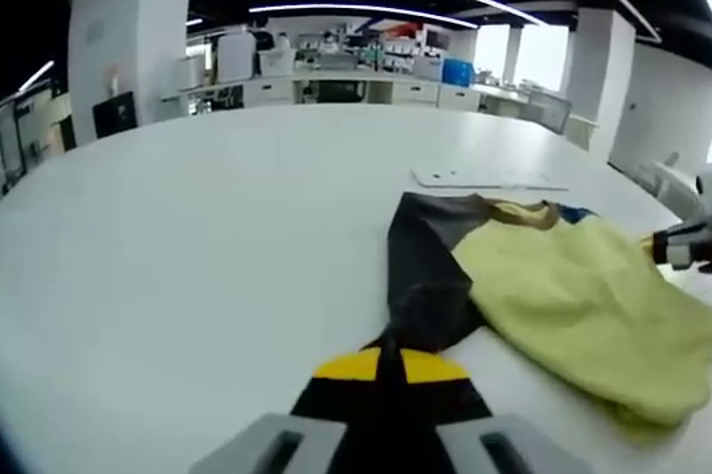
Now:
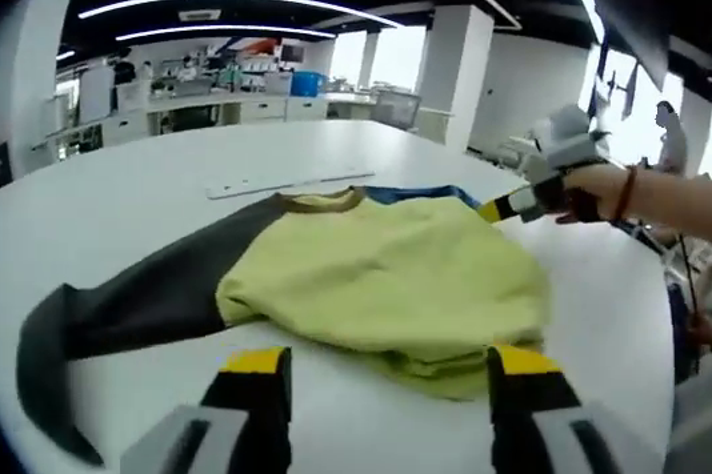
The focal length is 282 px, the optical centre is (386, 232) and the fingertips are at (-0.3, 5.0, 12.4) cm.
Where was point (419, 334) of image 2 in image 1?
[640, 392]
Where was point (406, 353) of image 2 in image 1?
[629, 408]
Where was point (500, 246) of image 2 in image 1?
[679, 302]
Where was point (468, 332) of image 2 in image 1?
[674, 395]
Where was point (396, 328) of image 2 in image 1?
[614, 376]
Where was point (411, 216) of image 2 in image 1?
[605, 249]
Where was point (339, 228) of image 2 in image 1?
[542, 247]
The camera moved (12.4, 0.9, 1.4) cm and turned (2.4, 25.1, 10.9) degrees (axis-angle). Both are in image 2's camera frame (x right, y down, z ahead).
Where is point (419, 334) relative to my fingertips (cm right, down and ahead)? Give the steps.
In image 1: (640, 392)
Lens distortion: too large to triangulate
Depth by eye ≈ 16.7 cm
Right of the camera ≈ 2.0 cm
Down from the camera ≈ 6.4 cm
Offset = (right, down, depth) - fingertips = (2.0, 6.4, 16.7) - (-0.3, 5.0, 12.4) = (2.3, 1.4, 4.3) cm
Between the fingers? no
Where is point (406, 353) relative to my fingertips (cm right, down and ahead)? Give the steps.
In image 1: (629, 408)
Lens distortion: too large to triangulate
Depth by eye ≈ 16.6 cm
Right of the camera ≈ 1.2 cm
Down from the camera ≈ 7.6 cm
Offset = (right, down, depth) - fingertips = (1.2, 7.6, 16.6) - (-0.3, 5.0, 12.4) = (1.5, 2.6, 4.2) cm
Between the fingers? no
